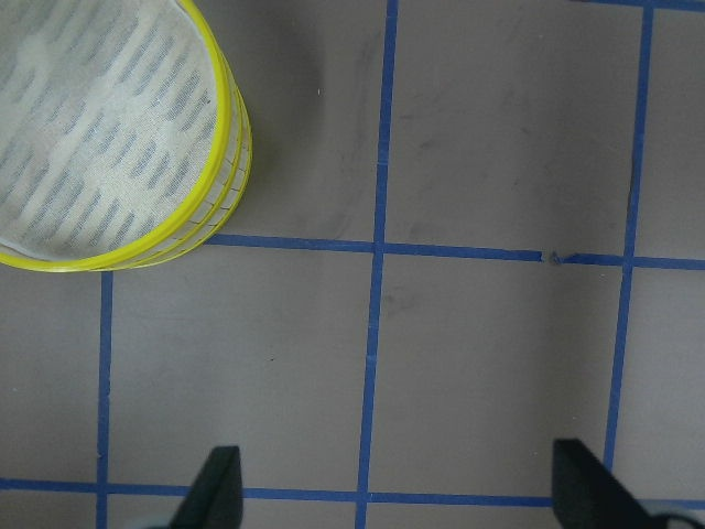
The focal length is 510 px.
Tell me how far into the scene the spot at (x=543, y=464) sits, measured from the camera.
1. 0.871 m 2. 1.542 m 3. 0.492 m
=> 3. 0.492 m
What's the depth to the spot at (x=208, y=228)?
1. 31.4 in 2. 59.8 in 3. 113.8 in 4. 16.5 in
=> 4. 16.5 in
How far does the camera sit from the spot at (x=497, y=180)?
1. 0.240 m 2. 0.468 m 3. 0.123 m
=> 2. 0.468 m
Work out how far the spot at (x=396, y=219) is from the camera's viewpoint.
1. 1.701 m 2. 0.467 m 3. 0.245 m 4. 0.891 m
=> 2. 0.467 m
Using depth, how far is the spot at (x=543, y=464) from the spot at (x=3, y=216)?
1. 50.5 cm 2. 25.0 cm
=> 1. 50.5 cm
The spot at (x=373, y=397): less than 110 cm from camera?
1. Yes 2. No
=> 1. Yes
